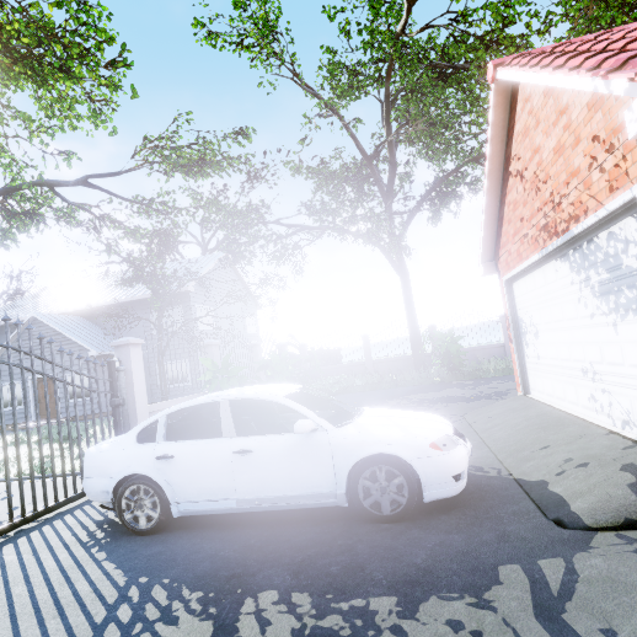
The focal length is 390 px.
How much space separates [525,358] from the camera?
8.17 metres

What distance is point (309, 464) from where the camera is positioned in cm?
401

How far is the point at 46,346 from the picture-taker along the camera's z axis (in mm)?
19933

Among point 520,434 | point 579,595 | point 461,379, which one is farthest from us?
point 461,379

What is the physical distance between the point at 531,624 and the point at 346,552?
154 centimetres

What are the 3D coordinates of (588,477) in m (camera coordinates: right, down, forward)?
(2.67, 1.59, 3.80)

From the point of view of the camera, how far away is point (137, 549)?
4036 mm

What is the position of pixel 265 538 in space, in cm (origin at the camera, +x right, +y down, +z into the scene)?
(-54, 221, 387)

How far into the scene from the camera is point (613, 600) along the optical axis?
7.62 feet

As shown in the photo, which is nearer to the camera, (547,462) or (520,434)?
(547,462)

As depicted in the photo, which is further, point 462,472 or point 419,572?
point 462,472

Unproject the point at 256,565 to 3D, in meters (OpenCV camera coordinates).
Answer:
(-0.54, 2.16, 3.36)

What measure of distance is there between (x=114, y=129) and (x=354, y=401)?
410 inches

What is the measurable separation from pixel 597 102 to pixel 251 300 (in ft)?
90.9

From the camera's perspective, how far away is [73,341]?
1963 centimetres

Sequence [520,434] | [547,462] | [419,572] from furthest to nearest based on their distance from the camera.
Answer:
[520,434] → [547,462] → [419,572]

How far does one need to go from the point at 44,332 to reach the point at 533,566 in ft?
75.8

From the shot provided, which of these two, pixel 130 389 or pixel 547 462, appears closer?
pixel 547 462

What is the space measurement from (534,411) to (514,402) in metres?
1.12

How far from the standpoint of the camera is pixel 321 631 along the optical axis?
2416mm

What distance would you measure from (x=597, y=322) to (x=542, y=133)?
275 centimetres

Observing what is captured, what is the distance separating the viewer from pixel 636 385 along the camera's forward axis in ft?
14.1

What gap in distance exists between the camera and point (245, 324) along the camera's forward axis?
1132 inches
